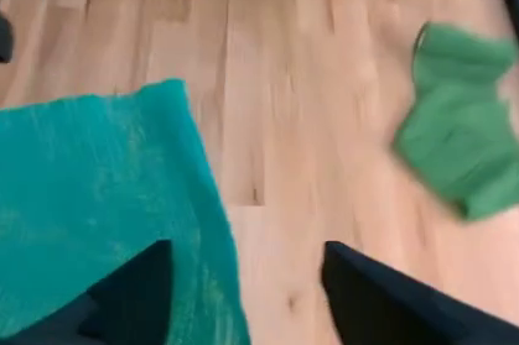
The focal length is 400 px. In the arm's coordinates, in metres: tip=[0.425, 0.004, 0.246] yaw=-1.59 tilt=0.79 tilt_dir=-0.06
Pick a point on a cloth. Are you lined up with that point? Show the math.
Cloth: at (457, 144)
Spot straight below the gripper: (211, 335)
Error right in the picture ≈ 0.258 m
Error up in the picture ≈ 0.190 m
Picture right, in the arm's axes = (cos(yaw), sin(yaw)) = (cos(-1.59), sin(-1.59)) = (-0.019, -1.000)
Picture up, in the arm's axes = (-sin(yaw), cos(yaw)) = (1.000, -0.019)
Move = error right × picture right + error up × picture up = 0.258 × (-0.019, -1.000) + 0.190 × (1.000, -0.019) = (0.185, -0.262) m
Target = tip + move = (0.425, 0.004) + (0.185, -0.262) = (0.610, -0.258) m
Distance to move = √(0.185² + (-0.262)²) = 0.321 m
Lined up (within 0.02 m)? 0.321 ≥ 0.02, so no
